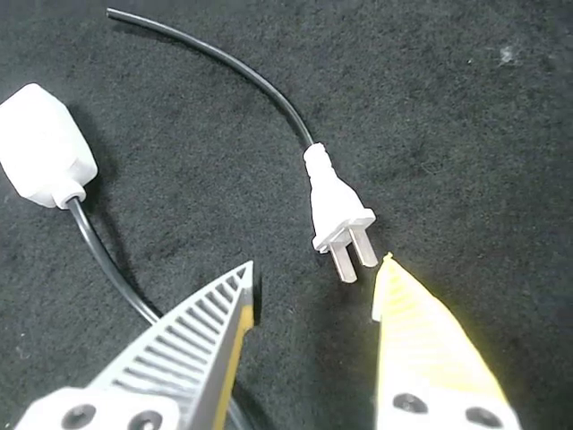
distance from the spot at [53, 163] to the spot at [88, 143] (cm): 2.6
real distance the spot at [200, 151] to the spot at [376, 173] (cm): 7.5
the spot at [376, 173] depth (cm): 15.9
